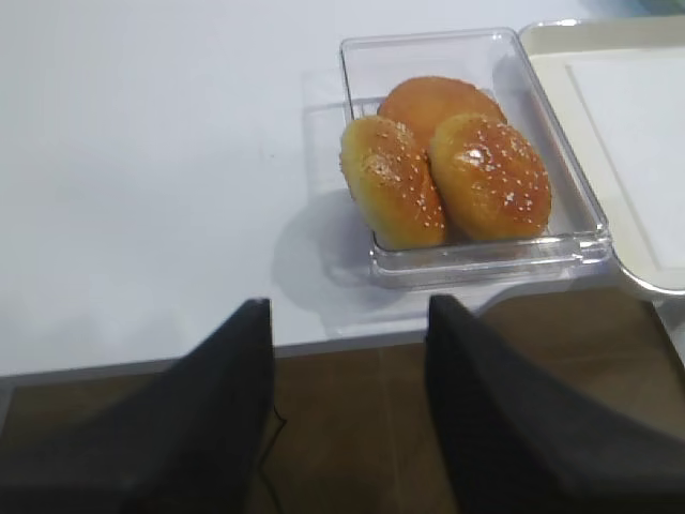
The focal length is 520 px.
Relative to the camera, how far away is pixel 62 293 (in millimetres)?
328

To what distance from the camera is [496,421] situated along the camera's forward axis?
73 mm

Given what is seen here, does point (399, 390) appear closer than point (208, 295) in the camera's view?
No

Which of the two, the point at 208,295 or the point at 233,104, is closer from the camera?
the point at 208,295

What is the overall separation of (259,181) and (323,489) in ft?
2.786

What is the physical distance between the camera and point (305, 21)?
0.489 meters

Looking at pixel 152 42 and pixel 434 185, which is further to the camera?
pixel 152 42

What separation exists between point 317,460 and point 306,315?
2.800 feet

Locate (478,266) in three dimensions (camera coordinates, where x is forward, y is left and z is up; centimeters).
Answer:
(29.4, -7.6, -1.9)

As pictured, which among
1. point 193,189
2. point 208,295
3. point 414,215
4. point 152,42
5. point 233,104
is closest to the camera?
point 414,215

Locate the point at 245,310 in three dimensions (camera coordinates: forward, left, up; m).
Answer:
(0.111, 0.021, -0.016)

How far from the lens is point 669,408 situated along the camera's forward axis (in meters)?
1.140

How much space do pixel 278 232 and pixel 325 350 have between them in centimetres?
8.6

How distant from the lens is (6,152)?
15.59 inches

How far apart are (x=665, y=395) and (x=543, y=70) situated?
1.016 meters

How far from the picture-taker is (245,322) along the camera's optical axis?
4.04 inches

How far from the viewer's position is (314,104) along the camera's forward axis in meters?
0.427

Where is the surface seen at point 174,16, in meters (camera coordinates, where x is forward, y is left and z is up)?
(0.493, 0.157, 0.201)

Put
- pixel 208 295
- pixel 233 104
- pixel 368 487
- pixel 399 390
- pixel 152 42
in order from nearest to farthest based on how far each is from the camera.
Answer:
pixel 208 295, pixel 233 104, pixel 152 42, pixel 368 487, pixel 399 390

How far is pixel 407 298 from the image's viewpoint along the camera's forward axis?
326 mm

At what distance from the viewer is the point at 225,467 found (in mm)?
82

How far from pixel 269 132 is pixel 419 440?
2.866ft

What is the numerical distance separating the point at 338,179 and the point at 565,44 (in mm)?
240
